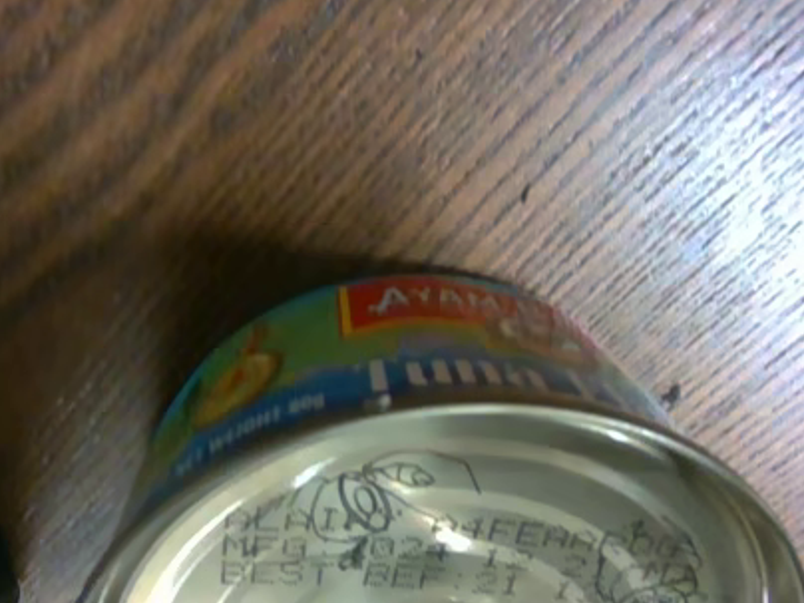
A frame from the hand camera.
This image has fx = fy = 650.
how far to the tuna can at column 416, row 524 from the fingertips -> approx 1.5 inches
